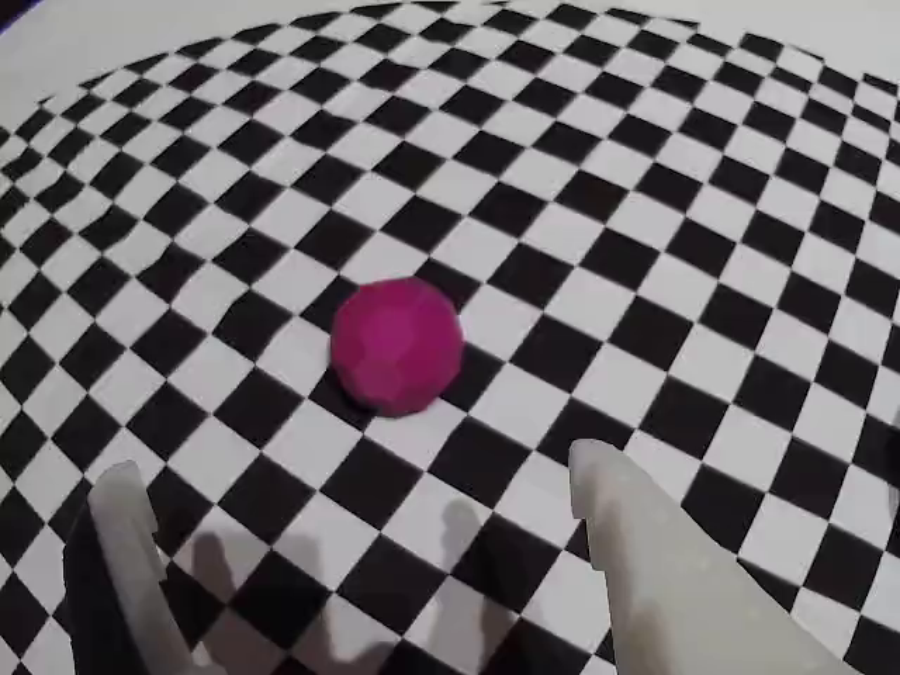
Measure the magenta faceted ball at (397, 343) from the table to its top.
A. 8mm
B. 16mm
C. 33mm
C. 33mm
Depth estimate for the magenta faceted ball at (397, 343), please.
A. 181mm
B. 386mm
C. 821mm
A. 181mm
